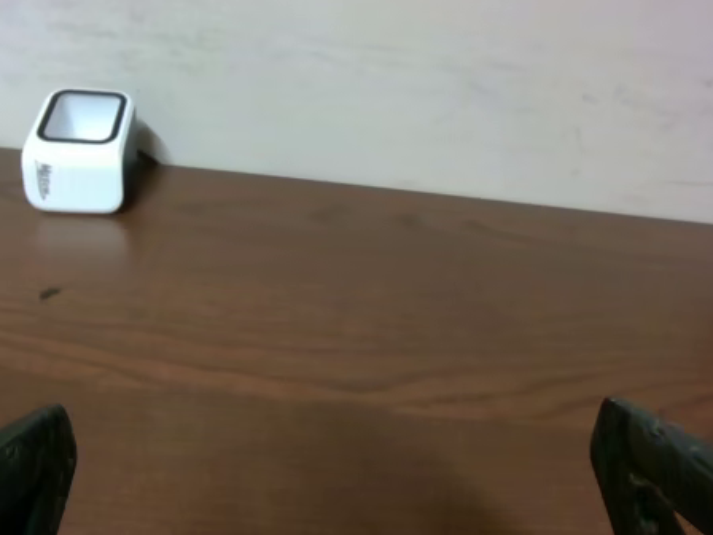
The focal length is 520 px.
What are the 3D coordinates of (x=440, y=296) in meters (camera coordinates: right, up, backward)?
(0.069, -0.024, -0.436)

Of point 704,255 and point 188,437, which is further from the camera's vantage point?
point 704,255

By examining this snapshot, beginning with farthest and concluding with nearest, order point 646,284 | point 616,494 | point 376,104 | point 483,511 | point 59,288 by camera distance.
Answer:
point 376,104, point 646,284, point 59,288, point 483,511, point 616,494

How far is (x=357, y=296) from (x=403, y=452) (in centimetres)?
15.0

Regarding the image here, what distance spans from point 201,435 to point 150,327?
0.10m

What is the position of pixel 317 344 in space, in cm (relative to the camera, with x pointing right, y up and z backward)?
(-2.8, -5.4, -36.3)

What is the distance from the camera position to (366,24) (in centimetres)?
52.0

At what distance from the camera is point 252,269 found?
1.415 ft

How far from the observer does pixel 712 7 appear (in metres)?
0.52

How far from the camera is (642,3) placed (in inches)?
20.44

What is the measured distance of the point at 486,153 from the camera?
0.59 metres

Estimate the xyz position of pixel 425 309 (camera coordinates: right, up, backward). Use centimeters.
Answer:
(5.5, -3.3, -41.7)

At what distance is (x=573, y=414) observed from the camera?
342 mm

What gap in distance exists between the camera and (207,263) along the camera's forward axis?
1.408ft

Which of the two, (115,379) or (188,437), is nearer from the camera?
(188,437)

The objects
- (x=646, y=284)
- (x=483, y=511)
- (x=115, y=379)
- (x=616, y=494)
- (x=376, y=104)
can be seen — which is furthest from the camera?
(x=376, y=104)

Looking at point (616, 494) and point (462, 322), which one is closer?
point (616, 494)

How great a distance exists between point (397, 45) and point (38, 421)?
52.4 centimetres

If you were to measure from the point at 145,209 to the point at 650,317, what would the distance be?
0.47 meters

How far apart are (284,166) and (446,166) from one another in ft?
0.61

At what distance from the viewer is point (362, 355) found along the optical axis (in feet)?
1.18

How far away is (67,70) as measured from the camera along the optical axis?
533mm

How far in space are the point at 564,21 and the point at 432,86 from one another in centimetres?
14.1
